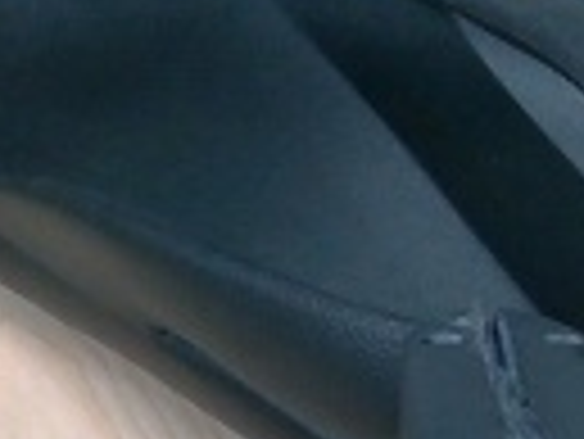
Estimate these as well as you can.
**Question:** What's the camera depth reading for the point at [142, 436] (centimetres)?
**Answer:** 18.4

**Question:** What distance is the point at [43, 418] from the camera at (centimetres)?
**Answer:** 19.3

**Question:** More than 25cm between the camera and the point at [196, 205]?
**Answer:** no

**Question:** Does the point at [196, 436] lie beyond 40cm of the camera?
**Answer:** no

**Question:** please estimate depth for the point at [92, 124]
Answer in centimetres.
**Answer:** 19.4

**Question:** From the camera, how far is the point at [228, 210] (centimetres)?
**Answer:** 16.9

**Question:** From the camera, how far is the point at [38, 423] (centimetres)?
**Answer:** 19.3

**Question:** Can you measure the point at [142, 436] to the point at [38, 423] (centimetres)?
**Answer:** 2.3

